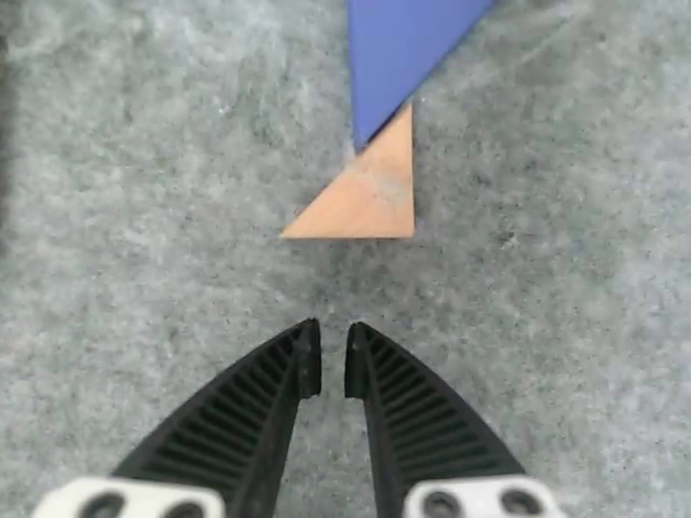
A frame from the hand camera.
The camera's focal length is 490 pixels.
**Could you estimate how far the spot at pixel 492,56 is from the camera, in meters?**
0.136

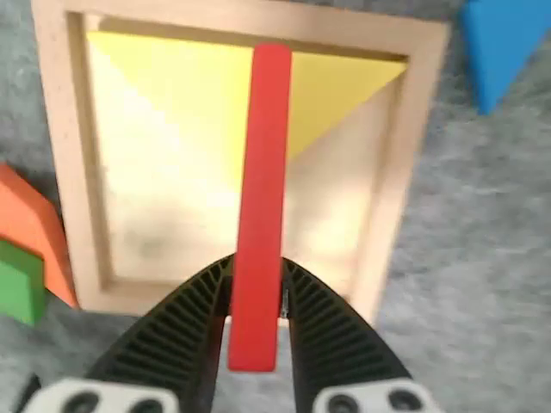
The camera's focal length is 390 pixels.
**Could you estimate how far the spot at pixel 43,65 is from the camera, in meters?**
0.124

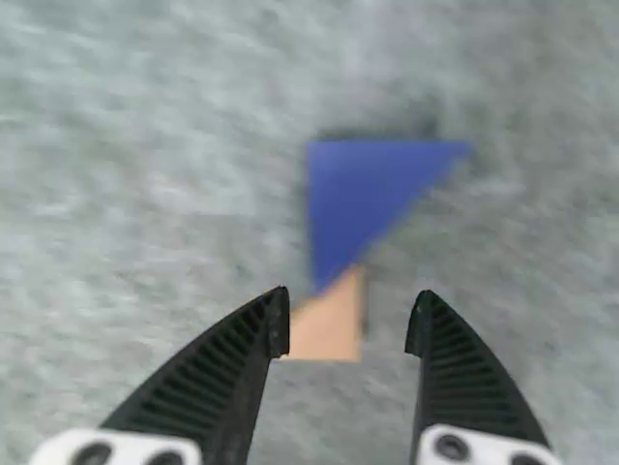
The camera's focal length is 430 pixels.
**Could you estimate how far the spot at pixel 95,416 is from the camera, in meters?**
0.159

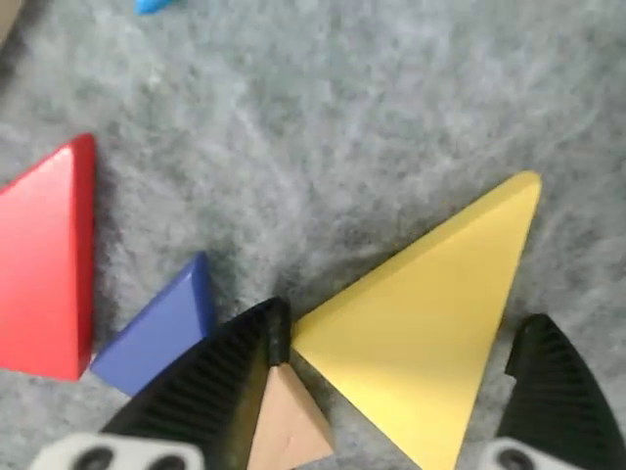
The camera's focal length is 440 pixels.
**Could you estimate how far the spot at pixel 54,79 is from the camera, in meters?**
0.091

